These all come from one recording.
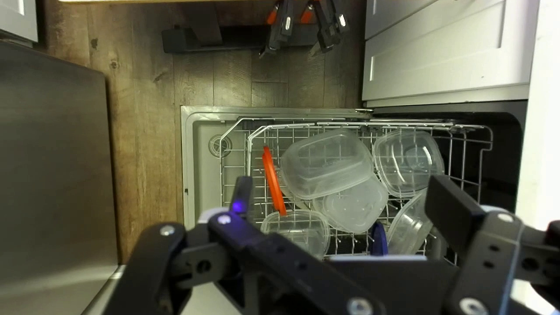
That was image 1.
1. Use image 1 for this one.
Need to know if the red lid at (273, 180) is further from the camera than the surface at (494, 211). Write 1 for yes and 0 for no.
1
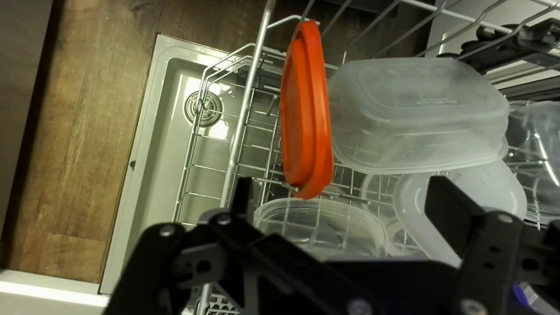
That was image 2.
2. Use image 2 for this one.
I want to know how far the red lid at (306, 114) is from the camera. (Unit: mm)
around 253 mm
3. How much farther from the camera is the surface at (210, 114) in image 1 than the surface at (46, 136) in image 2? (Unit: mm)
252 mm
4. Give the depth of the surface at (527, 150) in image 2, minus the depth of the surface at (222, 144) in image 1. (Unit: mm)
-741 mm
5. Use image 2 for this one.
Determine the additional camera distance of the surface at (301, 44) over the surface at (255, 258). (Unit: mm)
around 188 mm
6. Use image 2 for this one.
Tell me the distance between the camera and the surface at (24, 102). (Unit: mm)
around 764 mm
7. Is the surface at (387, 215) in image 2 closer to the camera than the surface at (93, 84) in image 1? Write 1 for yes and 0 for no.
1
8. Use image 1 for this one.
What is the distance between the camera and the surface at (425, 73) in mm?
around 828 mm
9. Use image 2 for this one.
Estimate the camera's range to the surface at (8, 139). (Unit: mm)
around 737 mm
